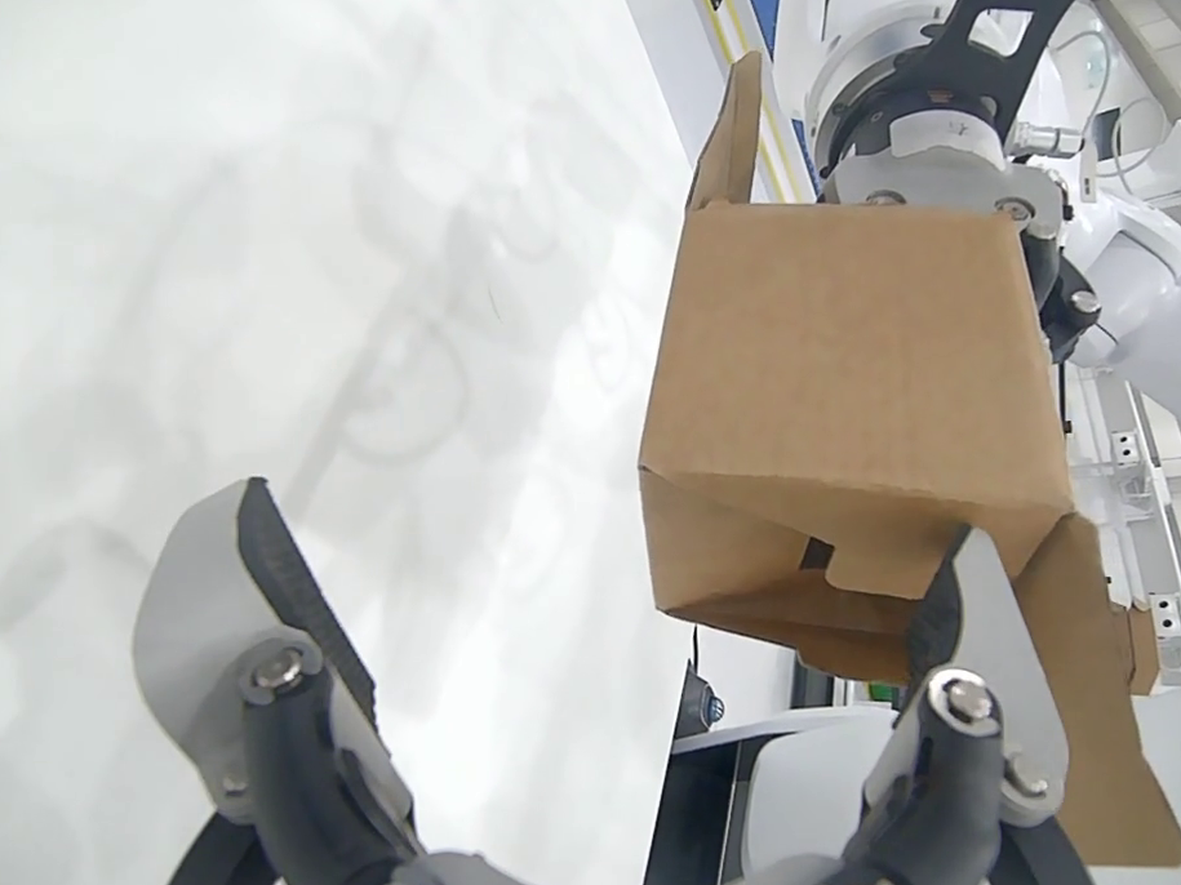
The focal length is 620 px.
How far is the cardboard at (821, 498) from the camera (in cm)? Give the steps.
True size: about 8.7 cm
Endpoints: (648, 546), (1060, 432)
Size in the image = sqrt((1060 - 648)^2 + (546 - 432)^2) = 427 px
Distance = focal length * true size / size in the image = 620 * 8.7 / 427 = 12.6 cm
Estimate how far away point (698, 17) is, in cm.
241.1
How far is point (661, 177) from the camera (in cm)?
52.1
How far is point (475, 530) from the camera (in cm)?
29.8
